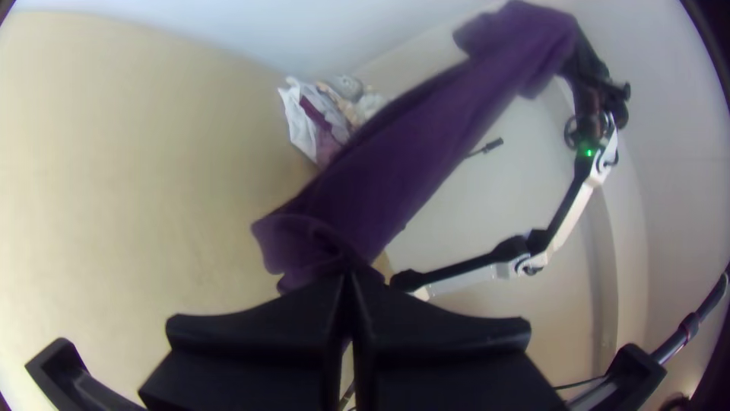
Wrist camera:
Need depth of the point at (153, 223) from the camera. ~24.8 cm
The point at (401, 74) or the point at (328, 293): which one is farther away from the camera? The point at (401, 74)
How far is the point at (225, 122) from where the picture was taken? ~42.6 cm
Who's farther from the camera here, the point at (366, 17) or the point at (245, 183)? The point at (366, 17)
Tell me the distance between the point at (245, 183) and the point at (225, 122). ~12.7 cm
In this picture, how far from the camera is the point at (356, 20)? ~71.4 cm
